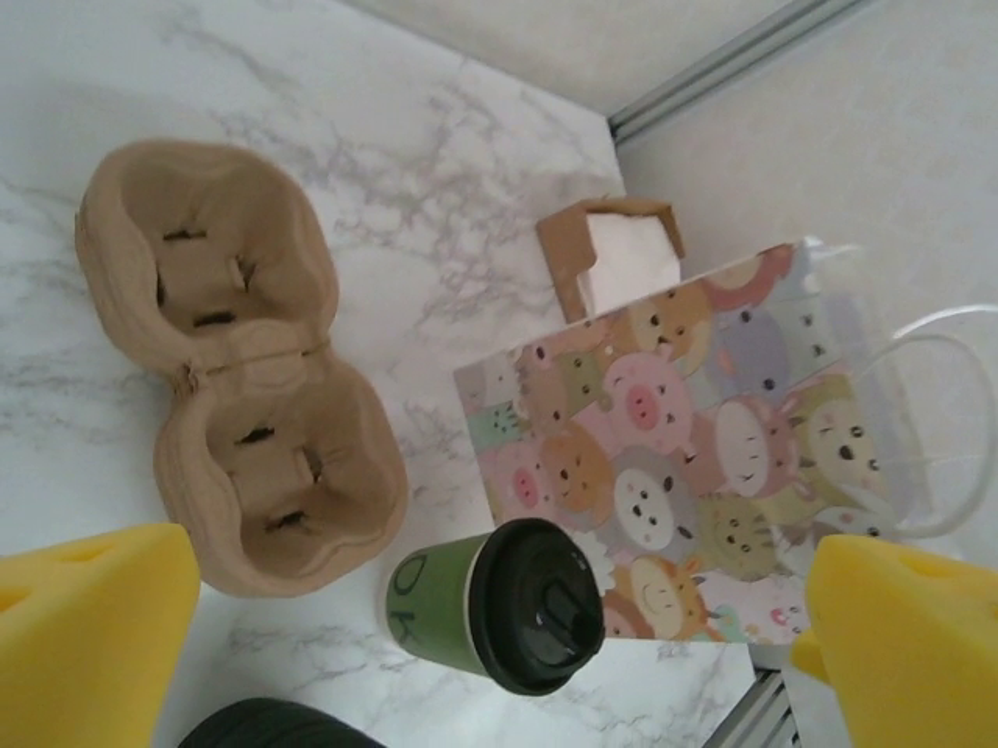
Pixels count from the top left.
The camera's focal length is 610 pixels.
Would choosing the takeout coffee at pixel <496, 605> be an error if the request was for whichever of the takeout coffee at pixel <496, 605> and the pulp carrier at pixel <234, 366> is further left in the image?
yes
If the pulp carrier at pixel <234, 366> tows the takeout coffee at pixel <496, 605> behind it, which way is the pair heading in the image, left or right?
left
